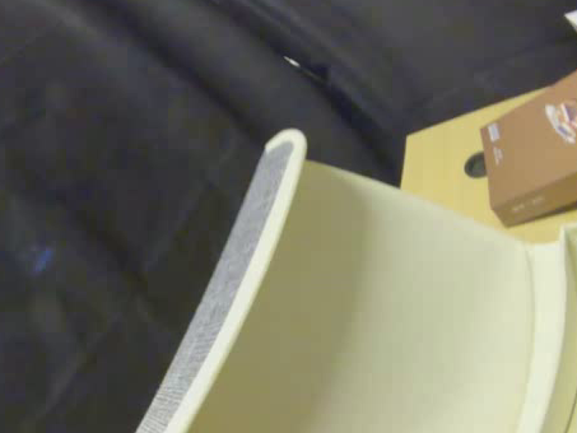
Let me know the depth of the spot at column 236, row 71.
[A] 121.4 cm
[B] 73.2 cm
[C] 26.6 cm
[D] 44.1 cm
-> [B]
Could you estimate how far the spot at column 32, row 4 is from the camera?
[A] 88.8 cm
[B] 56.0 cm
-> [B]
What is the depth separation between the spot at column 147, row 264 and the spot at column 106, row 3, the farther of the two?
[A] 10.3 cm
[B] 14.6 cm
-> [A]
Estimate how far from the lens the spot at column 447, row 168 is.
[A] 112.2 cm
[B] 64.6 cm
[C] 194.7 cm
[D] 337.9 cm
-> [B]
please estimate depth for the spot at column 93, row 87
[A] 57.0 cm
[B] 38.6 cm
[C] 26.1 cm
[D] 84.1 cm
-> [A]
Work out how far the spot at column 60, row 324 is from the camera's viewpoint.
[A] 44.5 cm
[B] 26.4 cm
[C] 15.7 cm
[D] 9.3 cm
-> [A]
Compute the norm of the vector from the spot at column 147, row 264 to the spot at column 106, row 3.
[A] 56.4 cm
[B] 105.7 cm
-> [A]
